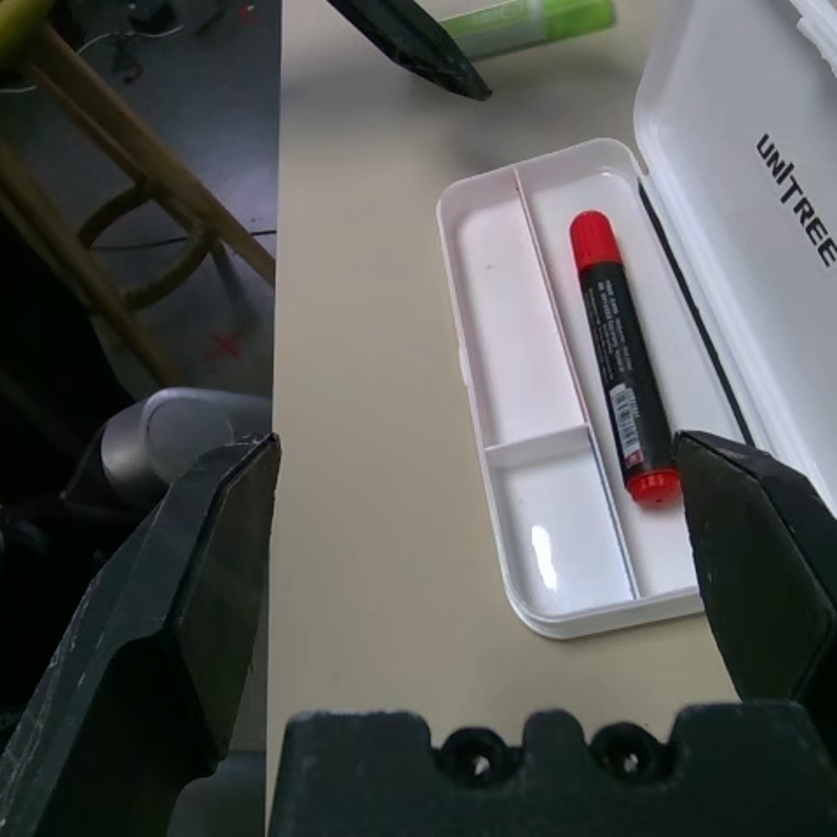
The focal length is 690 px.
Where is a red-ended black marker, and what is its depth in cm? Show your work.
Location: (640, 431)
Opposite edges: (599, 363), (645, 353)
Size in pixels = √((645 − 599)² + (363 − 353)²) = 47 px
Real size ≈ 1.6 cm
Distance from the camera = focal length × real size / size in pixels = 690 × 1.6 / 47 = 23.5 cm
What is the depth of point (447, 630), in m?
0.221
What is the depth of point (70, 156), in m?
1.965
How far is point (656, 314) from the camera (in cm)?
25.3
